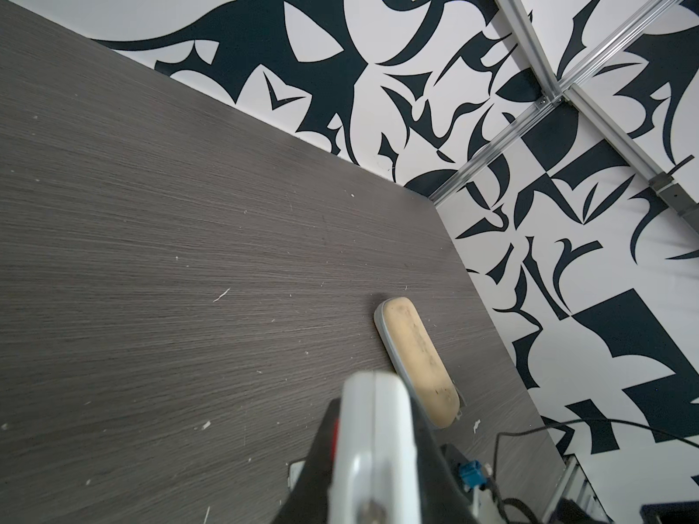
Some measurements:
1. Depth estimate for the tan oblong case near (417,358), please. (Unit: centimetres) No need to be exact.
That's 41 centimetres.
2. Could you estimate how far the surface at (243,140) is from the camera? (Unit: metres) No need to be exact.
The depth is 0.48 metres.
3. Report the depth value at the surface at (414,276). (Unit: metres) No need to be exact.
Depth: 0.61 metres.
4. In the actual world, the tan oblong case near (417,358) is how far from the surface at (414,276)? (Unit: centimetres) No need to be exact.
My estimate is 22 centimetres.
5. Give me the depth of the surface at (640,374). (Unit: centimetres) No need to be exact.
Roughly 58 centimetres.
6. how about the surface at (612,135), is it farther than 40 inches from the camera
No
